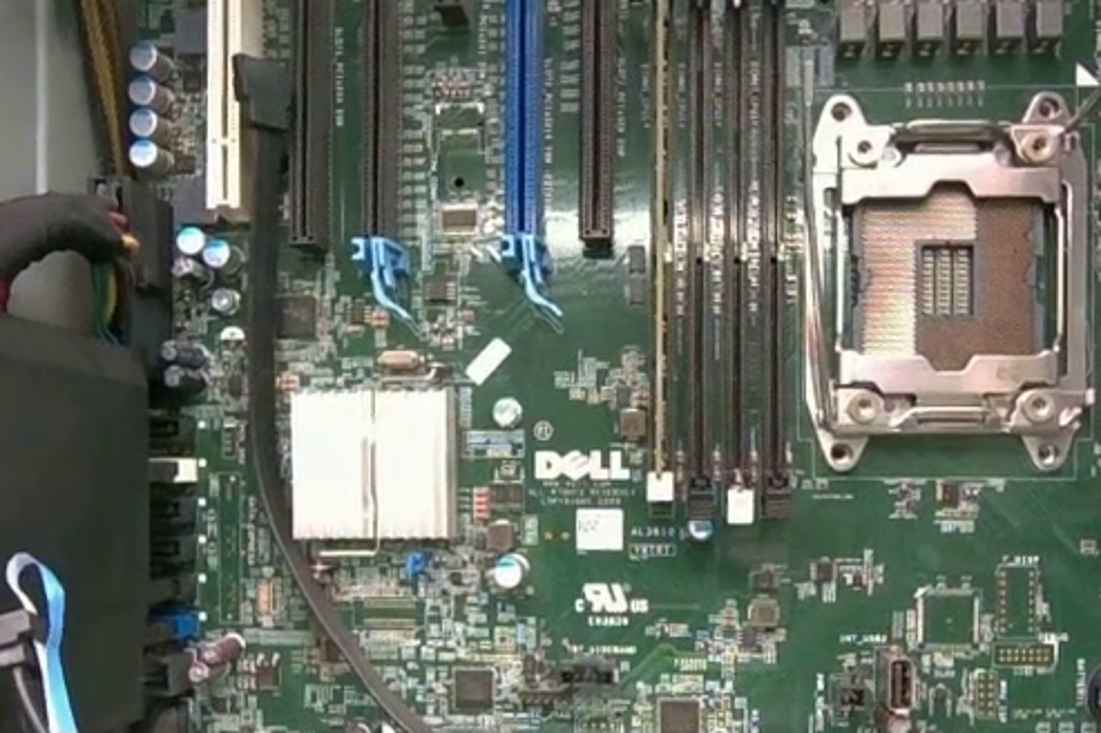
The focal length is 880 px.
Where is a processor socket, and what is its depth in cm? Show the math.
Location: (945, 260)
Endpoints: (950, 121), (950, 432)
Span in the image = 432 - 121 = 311 px
Real span ≈ 8.4 cm
Distance from the camera = focal length × real span / span in the image = 880 × 8.4 / 311 = 23.8 cm
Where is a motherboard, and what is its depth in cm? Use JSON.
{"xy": [751, 338], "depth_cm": 24.2}
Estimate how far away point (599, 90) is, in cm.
24.1
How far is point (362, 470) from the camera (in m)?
0.242
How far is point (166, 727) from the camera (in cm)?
24.0
